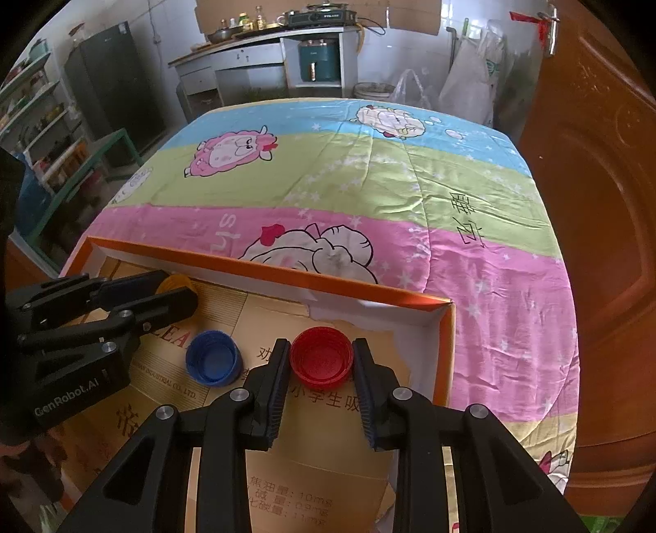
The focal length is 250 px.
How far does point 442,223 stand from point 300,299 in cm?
12.1

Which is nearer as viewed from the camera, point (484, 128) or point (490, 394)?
point (490, 394)

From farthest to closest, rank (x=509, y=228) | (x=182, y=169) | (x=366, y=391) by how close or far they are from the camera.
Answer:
(x=182, y=169) → (x=509, y=228) → (x=366, y=391)

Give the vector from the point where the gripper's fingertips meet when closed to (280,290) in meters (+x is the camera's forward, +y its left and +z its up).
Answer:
(0.008, 0.024, 0.031)

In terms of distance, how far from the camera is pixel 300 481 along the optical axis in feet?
0.30

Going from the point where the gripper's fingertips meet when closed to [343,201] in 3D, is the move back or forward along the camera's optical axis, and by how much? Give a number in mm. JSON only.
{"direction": "forward", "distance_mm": 61}

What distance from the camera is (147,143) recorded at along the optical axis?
5.850 feet

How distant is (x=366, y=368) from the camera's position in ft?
0.32

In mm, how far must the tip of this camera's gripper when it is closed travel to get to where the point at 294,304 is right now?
33

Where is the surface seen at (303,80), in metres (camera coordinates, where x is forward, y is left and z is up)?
(1.158, 0.117, 1.195)

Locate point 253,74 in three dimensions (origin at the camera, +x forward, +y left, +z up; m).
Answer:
(1.305, 0.494, 1.462)

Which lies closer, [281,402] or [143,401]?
[281,402]

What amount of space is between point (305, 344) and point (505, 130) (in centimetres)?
136.7

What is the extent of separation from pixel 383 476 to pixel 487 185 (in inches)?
9.93

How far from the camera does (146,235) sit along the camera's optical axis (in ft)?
0.65

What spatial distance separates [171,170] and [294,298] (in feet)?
0.84

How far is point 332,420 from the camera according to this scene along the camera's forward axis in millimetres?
109

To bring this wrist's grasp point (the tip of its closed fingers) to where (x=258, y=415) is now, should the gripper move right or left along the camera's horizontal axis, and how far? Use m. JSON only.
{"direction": "left", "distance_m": 0.022}

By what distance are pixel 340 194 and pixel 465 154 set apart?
0.17m

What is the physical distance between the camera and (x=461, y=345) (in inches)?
4.99

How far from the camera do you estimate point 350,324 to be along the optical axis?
5.30 inches

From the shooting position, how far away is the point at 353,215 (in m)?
0.18

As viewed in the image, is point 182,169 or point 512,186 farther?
point 182,169

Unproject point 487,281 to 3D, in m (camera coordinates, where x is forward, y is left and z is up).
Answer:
(0.146, -0.111, 0.000)

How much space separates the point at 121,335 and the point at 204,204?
0.514ft

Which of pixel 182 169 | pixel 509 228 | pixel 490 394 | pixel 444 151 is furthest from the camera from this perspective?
pixel 182 169

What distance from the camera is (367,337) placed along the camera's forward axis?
0.13 meters
